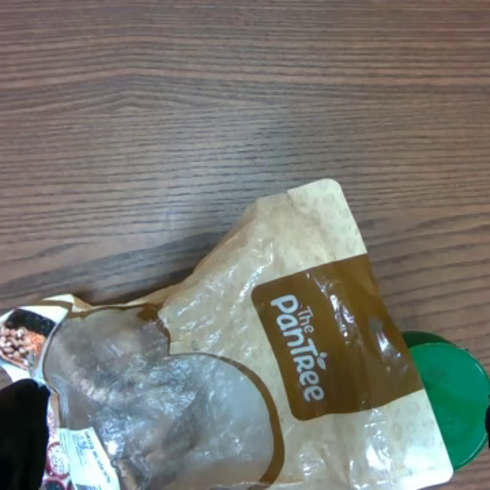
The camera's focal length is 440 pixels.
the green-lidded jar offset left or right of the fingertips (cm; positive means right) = 8.4
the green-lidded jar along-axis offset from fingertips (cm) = 9.3
